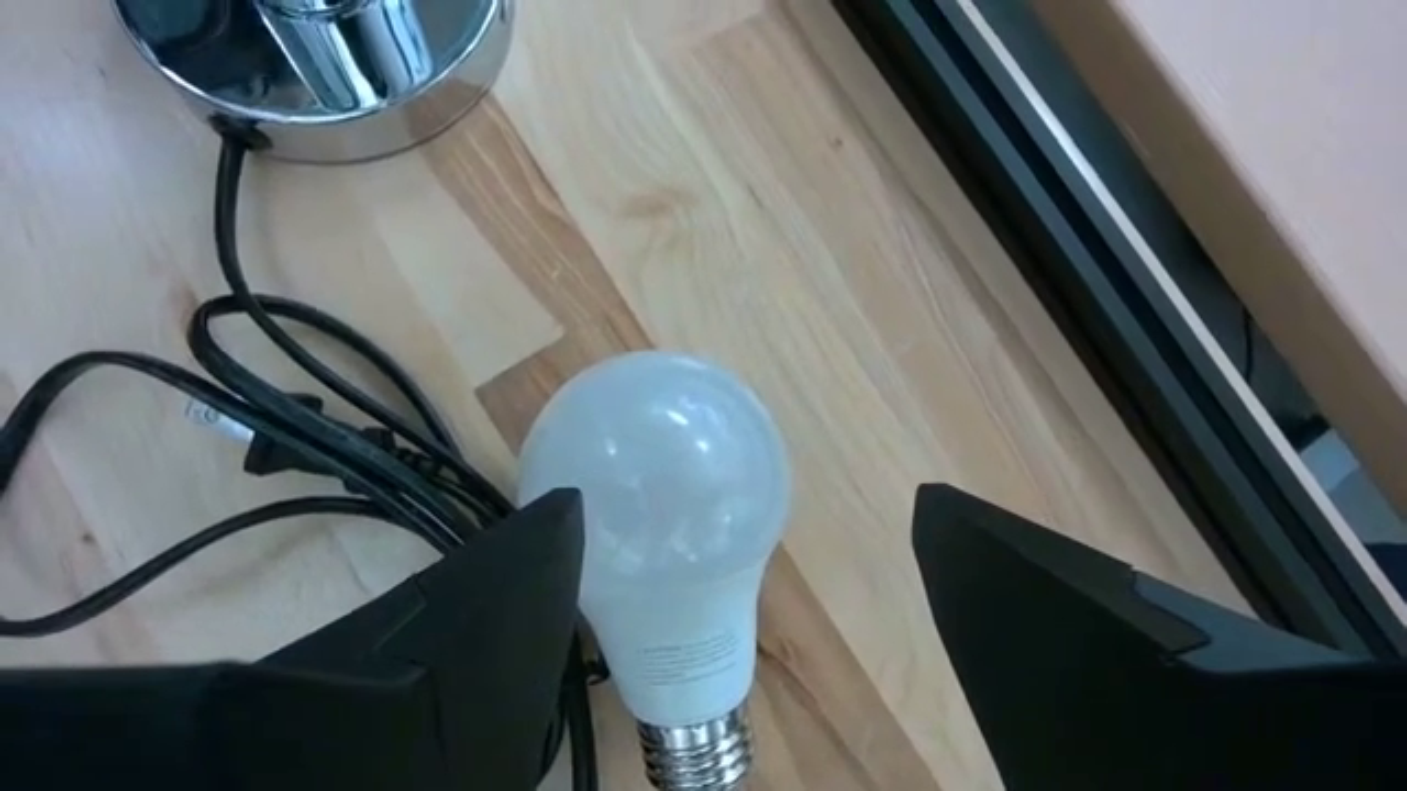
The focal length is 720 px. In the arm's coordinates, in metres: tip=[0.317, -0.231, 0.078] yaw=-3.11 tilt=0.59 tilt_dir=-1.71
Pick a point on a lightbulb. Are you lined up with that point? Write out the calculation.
Lightbulb: at (660, 504)
Going straight down, the gripper lands at: (737, 520)
Gap right in the image ≈ -0.015 m
Gap up in the image ≈ 0.003 m
Image right, in the arm's axes = (cos(yaw), sin(yaw)) = (cos(-3.11), sin(-3.11)) = (-1.000, -0.032)
Image up, in the arm's axes = (-sin(yaw), cos(yaw)) = (0.032, -1.000)
Move = gap right * image right + gap up * image up = -0.015 * (-1.000, -0.032) + 0.003 * (0.032, -1.000) = (0.015, -0.003) m
Target = tip + move = (0.317, -0.231) + (0.015, -0.003) = (0.332, -0.234) m
Distance to move = sqrt(0.015^2 + (-0.003)^2) = 0.015 m
Lined up (within 0.02 m)? 0.015 < 0.02, so yes
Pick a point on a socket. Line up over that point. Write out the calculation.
Socket: at (328, 64)
Going straight down, the gripper lands at: (737, 520)
Gap right in the image ≈ -0.096 m
Gap up in the image ≈ 0.111 m
Image right, in the arm's axes = (cos(yaw), sin(yaw)) = (cos(-3.11), sin(-3.11)) = (-1.000, -0.032)
Image up, in the arm's axes = (-sin(yaw), cos(yaw)) = (0.032, -1.000)
Move = gap right * image right + gap up * image up = -0.096 * (-1.000, -0.032) + 0.111 * (0.032, -1.000) = (0.100, -0.108) m
Target = tip + move = (0.317, -0.231) + (0.100, -0.108) = (0.417, -0.339) m
Distance to move = sqrt(0.100^2 + (-0.108)^2) = 0.147 m
Already lined up (within 0.02 m)? 0.147 >= 0.02, so no
